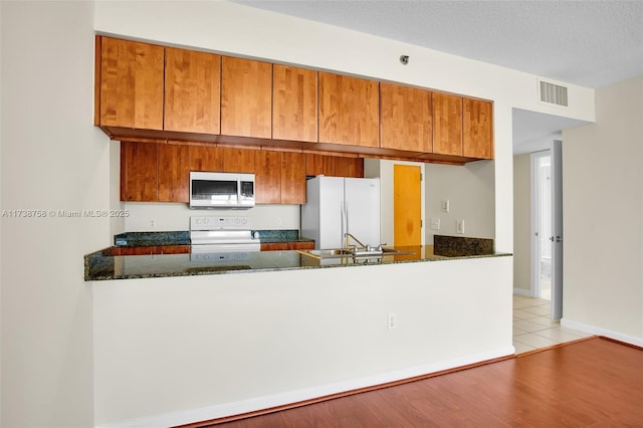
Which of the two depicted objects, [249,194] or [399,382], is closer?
[399,382]

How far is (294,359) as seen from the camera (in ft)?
7.42

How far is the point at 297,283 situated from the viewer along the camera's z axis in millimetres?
2283

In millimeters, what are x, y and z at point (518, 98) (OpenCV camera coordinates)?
(1773, -1033, 3188)

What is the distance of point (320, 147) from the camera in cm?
264

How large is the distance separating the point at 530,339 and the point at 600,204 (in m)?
1.54

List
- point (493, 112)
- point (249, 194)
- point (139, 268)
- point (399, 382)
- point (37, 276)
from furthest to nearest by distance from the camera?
point (249, 194) → point (493, 112) → point (399, 382) → point (139, 268) → point (37, 276)

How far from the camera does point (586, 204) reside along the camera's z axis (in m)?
3.73

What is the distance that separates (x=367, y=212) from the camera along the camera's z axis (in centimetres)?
481

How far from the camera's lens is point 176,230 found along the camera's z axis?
4508 mm

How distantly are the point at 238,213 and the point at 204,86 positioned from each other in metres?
2.76

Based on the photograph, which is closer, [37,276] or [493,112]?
[37,276]

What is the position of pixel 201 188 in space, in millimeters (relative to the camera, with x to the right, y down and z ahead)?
(-1460, -312, 4316)

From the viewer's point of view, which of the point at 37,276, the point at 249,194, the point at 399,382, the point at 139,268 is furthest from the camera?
the point at 249,194

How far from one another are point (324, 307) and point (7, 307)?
162cm

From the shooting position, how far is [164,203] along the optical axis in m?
4.46

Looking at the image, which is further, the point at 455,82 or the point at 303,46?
the point at 455,82

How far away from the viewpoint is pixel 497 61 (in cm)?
299

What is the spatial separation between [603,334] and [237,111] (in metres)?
4.07

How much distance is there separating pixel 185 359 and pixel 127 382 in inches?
12.1

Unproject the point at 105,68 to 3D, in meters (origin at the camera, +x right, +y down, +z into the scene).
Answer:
(-1.20, -0.81, 1.97)

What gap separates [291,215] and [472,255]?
2.79m

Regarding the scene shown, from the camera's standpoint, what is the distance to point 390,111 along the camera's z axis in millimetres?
2676
